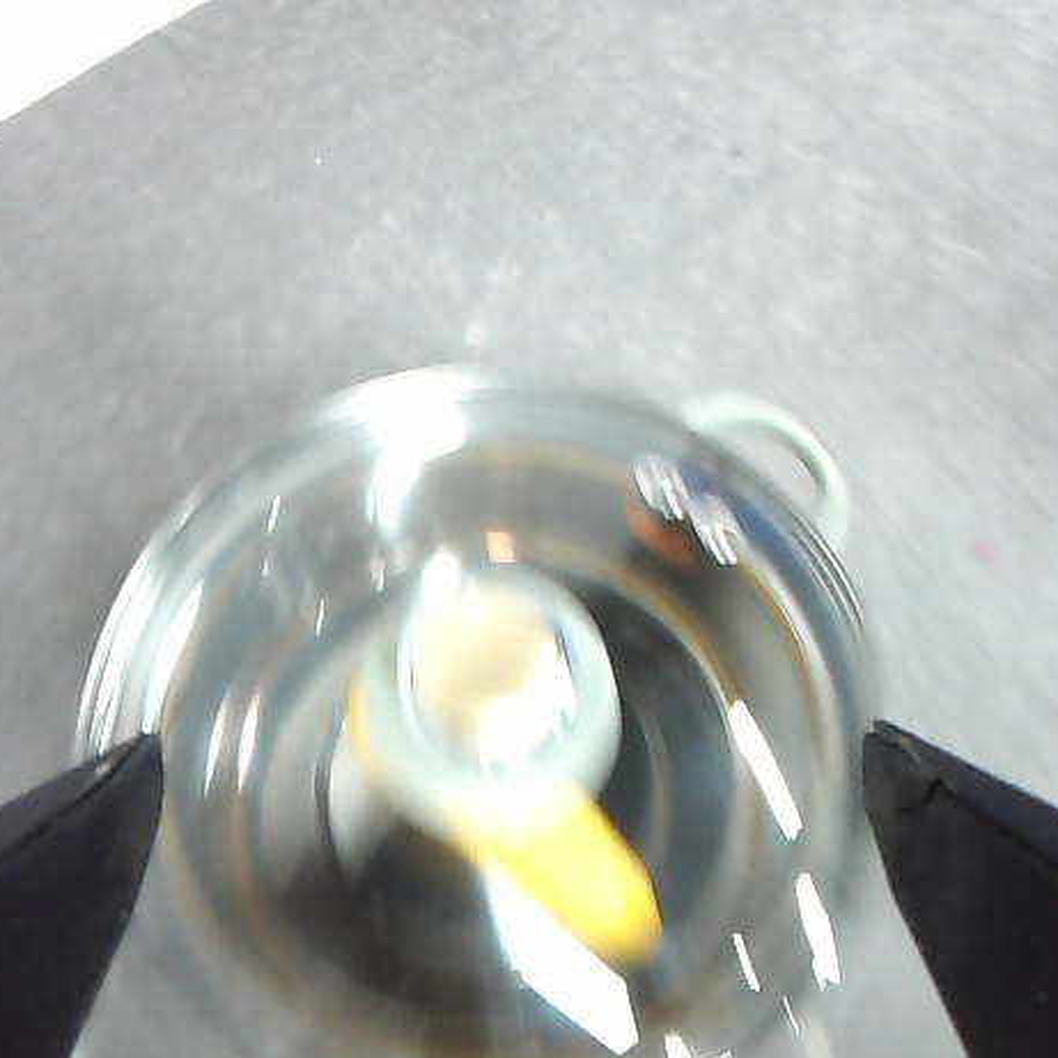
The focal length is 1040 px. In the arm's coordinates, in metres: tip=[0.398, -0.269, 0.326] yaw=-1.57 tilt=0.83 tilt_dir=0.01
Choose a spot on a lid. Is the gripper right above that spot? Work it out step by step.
Lid: pixel (221, 691)
Where the gripper would land: (524, 966)
Error right in the picture ~ -0.104 m
Error up in the picture ~ 0.085 m
Picture right, in the arm's axes = (cos(yaw), sin(yaw)) = (cos(-1.57), sin(-1.57)) = (0.001, -1.000)
Picture up, in the arm's axes = (-sin(yaw), cos(yaw)) = (1.000, 0.001)
Move = error right * picture right + error up * picture up = -0.104 * (0.001, -1.000) + 0.085 * (1.000, 0.001) = (0.085, 0.104) m
Target = tip + move = (0.398, -0.269) + (0.085, 0.104) = (0.483, -0.165) m
Length of the move = sqrt(0.085**2 + 0.104**2) = 0.134 m
Lined up (within 0.02 m)? 0.134 >= 0.02, so no
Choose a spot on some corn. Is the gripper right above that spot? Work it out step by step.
Corn: pixel (554, 861)
Where the gripper would land: (524, 966)
Error right in the picture ~ 0.010 m
Error up in the picture ~ 0.030 m
Picture right, in the arm's axes = (cos(yaw), sin(yaw)) = (cos(-1.57), sin(-1.57)) = (0.001, -1.000)
Picture up, in the arm's axes = (-sin(yaw), cos(yaw)) = (1.000, 0.001)
Move = error right * picture right + error up * picture up = 0.010 * (0.001, -1.000) + 0.030 * (1.000, 0.001) = (0.030, -0.010) m
Target = tip + move = (0.398, -0.269) + (0.030, -0.010) = (0.428, -0.279) m
Length of the move = sqrt(0.030**2 + (-0.010)**2) = 0.032 m
Lined up (within 0.02 m)? 0.032 >= 0.02, so no
